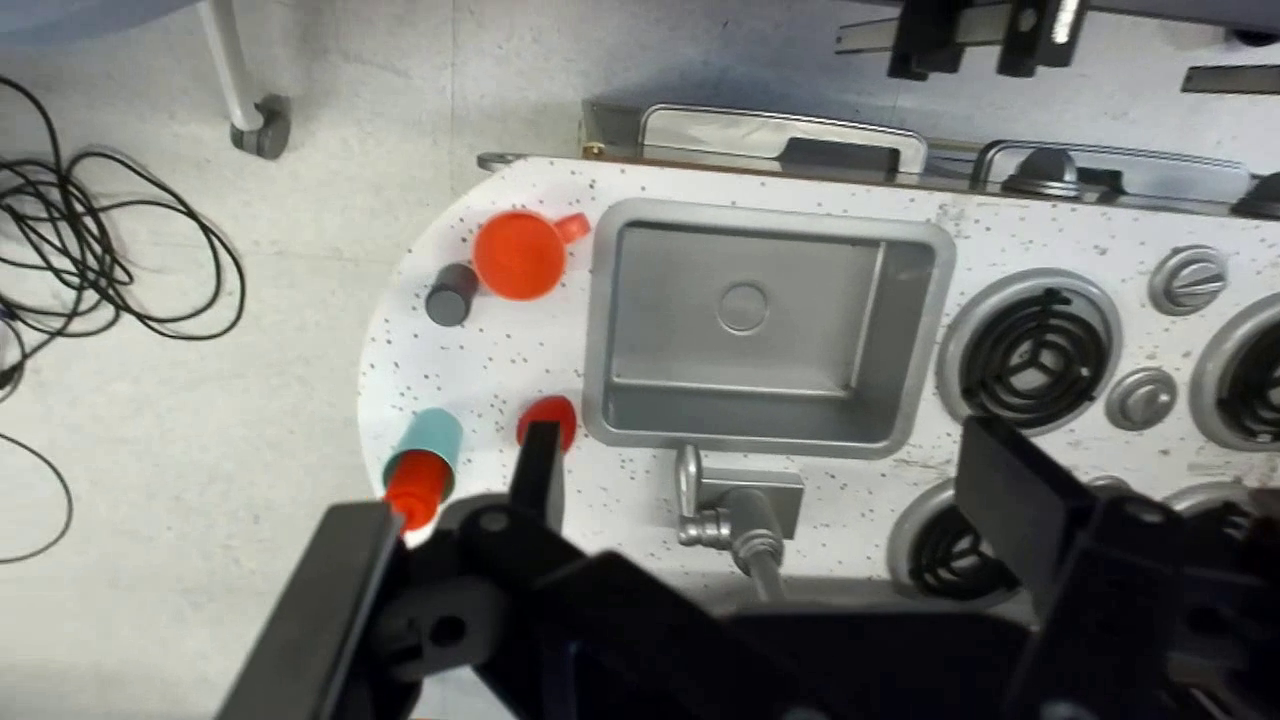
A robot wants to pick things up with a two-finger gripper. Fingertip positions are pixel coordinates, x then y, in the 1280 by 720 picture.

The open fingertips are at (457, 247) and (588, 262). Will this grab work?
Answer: No

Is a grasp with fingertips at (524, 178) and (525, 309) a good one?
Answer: Yes

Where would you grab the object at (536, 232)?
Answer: [[464, 222], [580, 265]]

